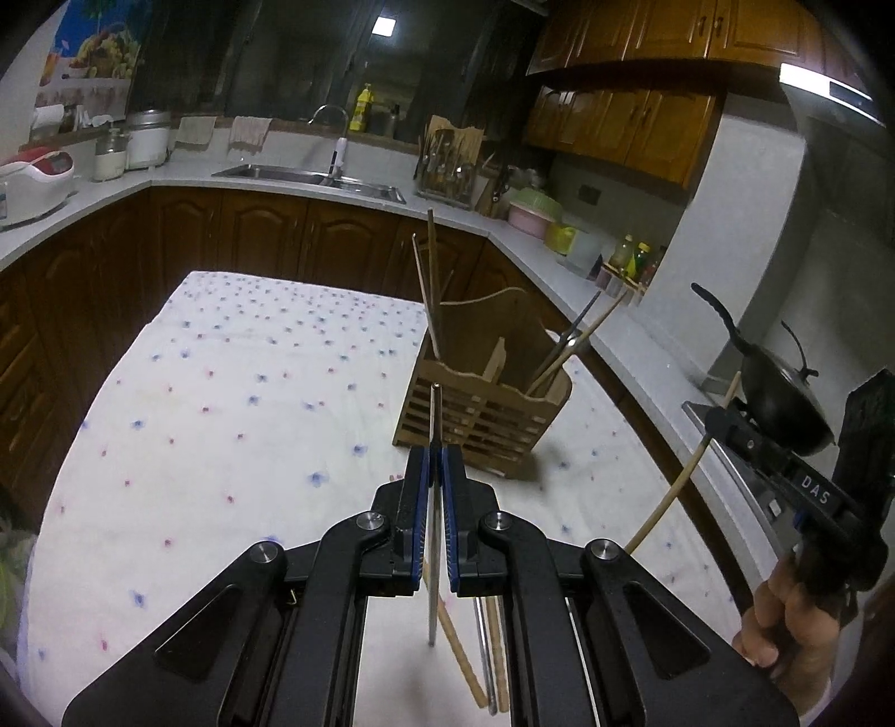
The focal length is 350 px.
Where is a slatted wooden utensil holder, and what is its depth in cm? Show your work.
Position in the image: (492, 339)
Endpoints: (468, 462), (518, 289)
Size in pixels = √((518 − 468)² + (462 − 289)²) = 180 px
True size ≈ 18.7 cm
Depth = focal length × true size ÷ size in pixels = 350 × 18.7 ÷ 180 = 36.4 cm
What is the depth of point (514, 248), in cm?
116.3
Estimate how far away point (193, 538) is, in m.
0.20
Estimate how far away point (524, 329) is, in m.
0.34
